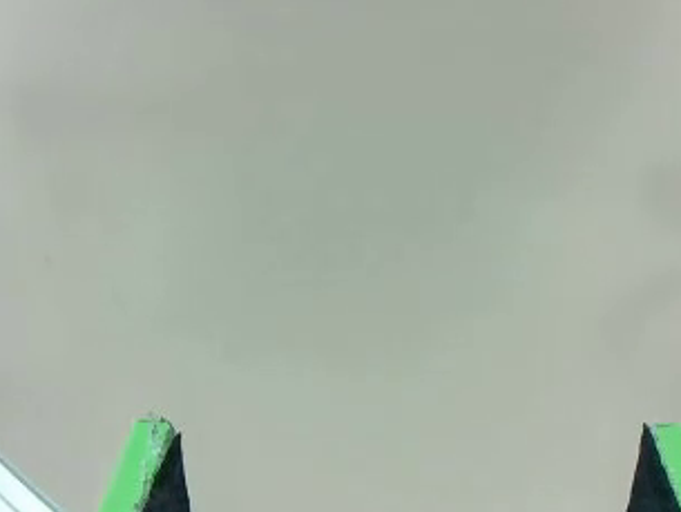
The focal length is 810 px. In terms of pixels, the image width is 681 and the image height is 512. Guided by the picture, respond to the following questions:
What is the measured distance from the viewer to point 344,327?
437mm

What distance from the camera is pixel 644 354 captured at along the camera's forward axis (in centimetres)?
41.8

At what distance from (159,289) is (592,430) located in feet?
0.830

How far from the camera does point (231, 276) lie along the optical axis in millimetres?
443

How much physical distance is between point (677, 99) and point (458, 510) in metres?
0.257

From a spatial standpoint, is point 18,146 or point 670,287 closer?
point 670,287

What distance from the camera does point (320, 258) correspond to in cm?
43.6

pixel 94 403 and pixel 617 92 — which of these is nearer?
pixel 617 92

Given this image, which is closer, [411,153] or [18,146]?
[411,153]

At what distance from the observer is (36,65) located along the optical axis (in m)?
0.448

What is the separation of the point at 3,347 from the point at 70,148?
0.129 metres

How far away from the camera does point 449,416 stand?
0.435 m

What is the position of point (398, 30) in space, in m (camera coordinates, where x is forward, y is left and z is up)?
(0.419, -0.030, 0.120)

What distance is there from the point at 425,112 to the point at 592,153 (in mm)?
91

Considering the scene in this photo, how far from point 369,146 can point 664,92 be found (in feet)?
0.530

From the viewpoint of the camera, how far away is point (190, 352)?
45.0cm

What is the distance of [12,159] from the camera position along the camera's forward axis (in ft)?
1.492

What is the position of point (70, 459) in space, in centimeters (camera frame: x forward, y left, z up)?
(46.7, 16.5, -12.4)

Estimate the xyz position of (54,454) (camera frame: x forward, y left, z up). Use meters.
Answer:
(0.468, 0.176, -0.122)

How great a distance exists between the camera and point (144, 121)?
0.442m

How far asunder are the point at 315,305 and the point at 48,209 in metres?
0.167
